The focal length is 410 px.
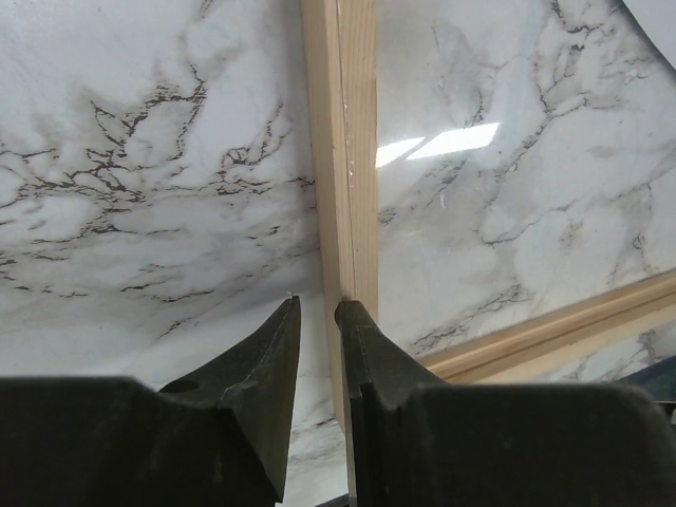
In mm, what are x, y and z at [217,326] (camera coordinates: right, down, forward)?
(-47, 26, 157)

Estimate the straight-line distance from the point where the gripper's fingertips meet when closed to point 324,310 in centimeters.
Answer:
2.4

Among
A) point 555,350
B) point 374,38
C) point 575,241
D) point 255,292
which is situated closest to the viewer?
point 374,38

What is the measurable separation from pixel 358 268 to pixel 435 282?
0.159 feet

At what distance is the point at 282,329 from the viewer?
0.358 ft

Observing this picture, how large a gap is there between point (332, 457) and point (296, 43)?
0.642 ft

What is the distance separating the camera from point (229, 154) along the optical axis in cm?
13.1

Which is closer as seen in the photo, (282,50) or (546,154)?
(282,50)

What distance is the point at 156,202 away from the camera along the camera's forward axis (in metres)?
0.129

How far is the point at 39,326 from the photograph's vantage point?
0.434 feet

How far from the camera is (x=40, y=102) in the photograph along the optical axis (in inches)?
4.22

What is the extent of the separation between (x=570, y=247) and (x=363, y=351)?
172mm

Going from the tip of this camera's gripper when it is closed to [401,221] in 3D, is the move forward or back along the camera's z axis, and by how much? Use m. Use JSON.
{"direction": "forward", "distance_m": 0.019}

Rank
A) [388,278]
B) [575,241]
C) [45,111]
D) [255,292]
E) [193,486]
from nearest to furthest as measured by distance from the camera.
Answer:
[193,486] → [45,111] → [255,292] → [388,278] → [575,241]

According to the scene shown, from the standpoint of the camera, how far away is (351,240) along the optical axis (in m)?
0.153

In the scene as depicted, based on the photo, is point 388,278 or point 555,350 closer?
point 388,278

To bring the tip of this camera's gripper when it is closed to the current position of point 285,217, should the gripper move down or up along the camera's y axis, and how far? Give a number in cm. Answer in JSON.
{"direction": "up", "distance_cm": 3.4}

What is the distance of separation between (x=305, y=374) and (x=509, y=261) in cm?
11.3

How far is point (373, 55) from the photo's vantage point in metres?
0.131

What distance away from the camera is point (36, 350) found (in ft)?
0.443

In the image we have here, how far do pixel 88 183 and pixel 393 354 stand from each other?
0.327ft

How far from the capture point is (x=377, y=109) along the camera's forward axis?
0.139m

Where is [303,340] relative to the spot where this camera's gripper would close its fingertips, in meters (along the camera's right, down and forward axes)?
(-0.009, 0.016, 0.027)

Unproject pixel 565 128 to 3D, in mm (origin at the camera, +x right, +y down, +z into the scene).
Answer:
(98, -57, 179)

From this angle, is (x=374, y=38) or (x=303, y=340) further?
(x=303, y=340)

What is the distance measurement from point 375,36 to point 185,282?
0.103 m

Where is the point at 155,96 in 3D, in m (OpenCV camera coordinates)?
(-0.053, -0.046, 0.116)
